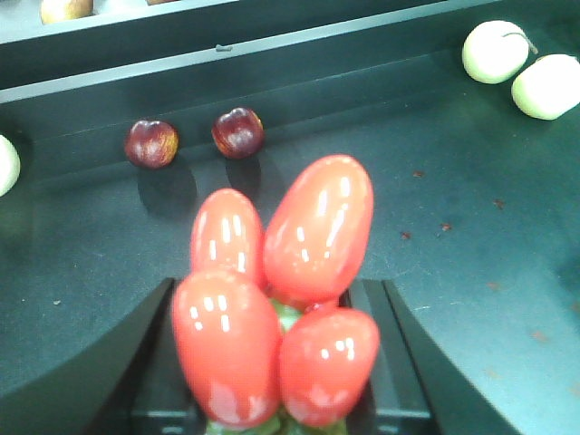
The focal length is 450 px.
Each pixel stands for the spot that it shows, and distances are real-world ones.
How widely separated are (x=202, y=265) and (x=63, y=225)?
1.587ft

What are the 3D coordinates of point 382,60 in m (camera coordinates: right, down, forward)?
(0.160, -0.210, 0.687)

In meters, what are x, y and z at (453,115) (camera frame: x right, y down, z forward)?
(0.244, -0.114, 0.626)

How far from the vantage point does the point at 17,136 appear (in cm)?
59.6

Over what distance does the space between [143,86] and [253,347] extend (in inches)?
22.42

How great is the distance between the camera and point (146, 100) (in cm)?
61.3

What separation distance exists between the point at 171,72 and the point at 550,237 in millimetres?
502

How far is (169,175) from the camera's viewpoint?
0.57m

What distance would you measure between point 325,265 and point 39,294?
47.8cm

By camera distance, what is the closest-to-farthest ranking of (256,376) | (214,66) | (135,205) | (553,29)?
(256,376) → (135,205) → (214,66) → (553,29)

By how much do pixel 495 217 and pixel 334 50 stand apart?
1.030 ft

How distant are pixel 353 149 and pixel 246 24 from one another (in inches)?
10.86

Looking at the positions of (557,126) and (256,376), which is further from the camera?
(557,126)

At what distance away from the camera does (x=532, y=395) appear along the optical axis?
41.3cm

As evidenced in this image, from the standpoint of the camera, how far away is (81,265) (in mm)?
502

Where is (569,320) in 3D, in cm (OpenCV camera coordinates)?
(29.4, 12.4, 45.3)

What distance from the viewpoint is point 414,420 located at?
0.07 meters

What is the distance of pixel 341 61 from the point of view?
0.66 meters

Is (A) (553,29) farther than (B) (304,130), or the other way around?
(A) (553,29)

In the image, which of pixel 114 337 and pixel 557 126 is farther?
pixel 557 126

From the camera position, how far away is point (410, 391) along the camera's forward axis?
75mm

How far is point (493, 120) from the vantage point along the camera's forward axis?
2.033 ft

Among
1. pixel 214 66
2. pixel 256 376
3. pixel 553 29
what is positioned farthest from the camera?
pixel 553 29
